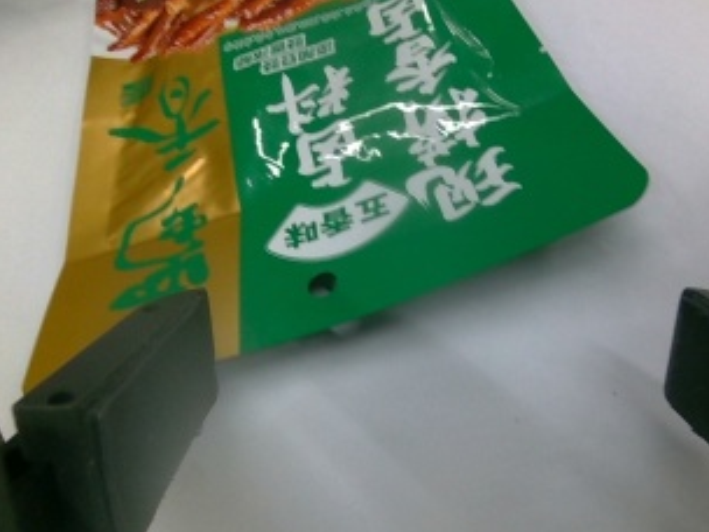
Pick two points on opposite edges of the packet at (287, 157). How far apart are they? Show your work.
Physical size ≈ 17.1 cm
Edges: (75, 192), (586, 109)
Size in the image = √((586 - 75)² + (192 - 109)²) = 518 px
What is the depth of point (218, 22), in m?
0.195
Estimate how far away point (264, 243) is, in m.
0.147
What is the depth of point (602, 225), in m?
0.132
